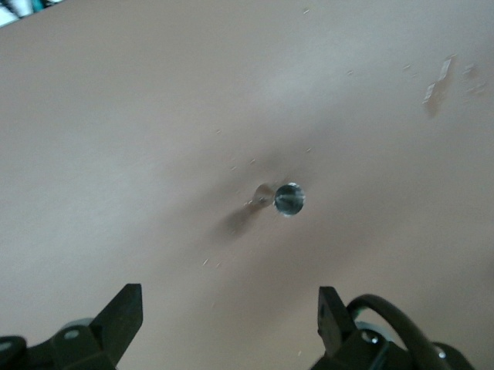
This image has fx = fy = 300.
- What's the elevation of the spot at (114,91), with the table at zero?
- It's 0.0 centimetres up.
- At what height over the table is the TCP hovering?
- The drop is 37.2 centimetres.
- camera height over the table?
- The camera is at 53.1 centimetres.
